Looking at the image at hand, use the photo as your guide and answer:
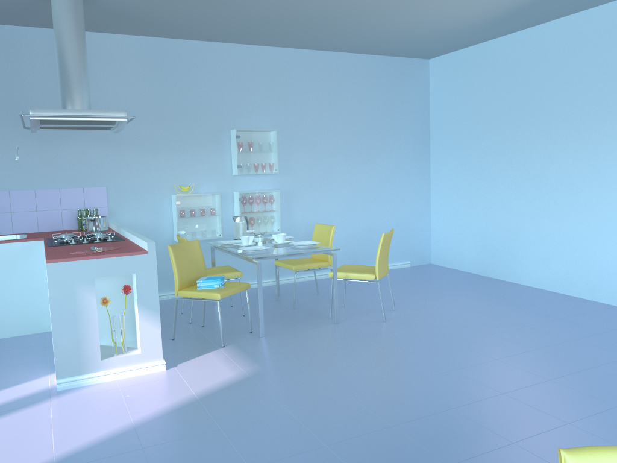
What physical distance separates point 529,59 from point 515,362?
126 inches

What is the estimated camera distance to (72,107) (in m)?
3.75

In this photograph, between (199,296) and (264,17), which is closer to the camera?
(199,296)

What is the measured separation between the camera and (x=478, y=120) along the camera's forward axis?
5.77m

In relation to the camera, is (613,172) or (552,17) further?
(552,17)

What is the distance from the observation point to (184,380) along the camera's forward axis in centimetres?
314

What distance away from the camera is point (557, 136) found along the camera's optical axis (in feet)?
15.9

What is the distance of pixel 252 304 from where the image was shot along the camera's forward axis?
4.91 metres

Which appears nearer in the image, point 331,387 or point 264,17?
point 331,387

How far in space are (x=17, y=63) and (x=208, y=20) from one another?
5.45 ft

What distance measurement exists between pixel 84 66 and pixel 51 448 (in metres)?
2.59

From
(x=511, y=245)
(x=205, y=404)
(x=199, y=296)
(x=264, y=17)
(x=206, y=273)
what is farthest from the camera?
(x=511, y=245)

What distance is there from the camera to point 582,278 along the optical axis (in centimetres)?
471

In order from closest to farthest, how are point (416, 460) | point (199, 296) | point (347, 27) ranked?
point (416, 460) < point (199, 296) < point (347, 27)

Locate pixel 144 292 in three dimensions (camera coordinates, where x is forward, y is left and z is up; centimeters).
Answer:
(322, 99, -37)

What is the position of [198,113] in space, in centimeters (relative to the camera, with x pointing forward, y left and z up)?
(525, 108, 116)

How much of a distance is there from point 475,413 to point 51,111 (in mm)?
3074

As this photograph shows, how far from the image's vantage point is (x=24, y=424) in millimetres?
2634

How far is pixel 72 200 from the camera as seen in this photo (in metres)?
4.79

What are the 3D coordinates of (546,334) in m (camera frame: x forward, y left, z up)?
(3.76, -1.68, -0.72)

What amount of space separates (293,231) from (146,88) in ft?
6.80

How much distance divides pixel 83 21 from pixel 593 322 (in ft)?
14.2

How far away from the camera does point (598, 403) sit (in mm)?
2649
